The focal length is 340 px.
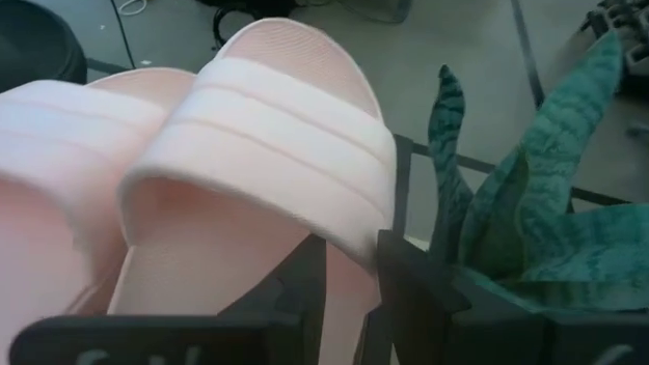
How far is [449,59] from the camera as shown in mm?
2138

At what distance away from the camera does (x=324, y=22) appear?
218.7 centimetres

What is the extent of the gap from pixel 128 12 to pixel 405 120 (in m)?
1.63

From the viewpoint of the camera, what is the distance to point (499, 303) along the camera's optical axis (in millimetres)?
63

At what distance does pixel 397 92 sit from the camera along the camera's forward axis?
1.87 m

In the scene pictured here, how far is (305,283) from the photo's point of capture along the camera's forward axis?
7.0 cm

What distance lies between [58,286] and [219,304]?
2.51 inches

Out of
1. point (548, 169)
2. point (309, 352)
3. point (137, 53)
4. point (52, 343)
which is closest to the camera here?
point (52, 343)

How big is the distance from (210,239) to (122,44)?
6.526 ft

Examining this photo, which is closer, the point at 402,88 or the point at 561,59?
the point at 402,88

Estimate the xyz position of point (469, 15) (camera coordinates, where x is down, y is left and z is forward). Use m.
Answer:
(-1.266, -1.098, 2.527)

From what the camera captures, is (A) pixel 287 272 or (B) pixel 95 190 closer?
(A) pixel 287 272

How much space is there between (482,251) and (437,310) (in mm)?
135

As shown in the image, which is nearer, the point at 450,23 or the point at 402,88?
the point at 402,88

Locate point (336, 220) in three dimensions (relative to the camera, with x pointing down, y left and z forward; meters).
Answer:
(0.012, -0.004, 0.107)

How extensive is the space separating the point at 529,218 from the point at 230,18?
203.1cm

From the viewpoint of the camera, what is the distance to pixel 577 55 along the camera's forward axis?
2.40 metres

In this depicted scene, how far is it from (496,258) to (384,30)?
232.4 centimetres

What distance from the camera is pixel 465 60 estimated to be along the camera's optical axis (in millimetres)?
2165

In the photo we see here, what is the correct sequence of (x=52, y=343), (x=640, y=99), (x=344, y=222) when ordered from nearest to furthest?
(x=52, y=343) → (x=344, y=222) → (x=640, y=99)

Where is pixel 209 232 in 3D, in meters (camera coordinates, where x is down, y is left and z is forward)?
(0.020, 0.045, 0.133)

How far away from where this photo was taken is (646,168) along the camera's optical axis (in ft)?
5.86

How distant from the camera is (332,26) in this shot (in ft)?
7.11
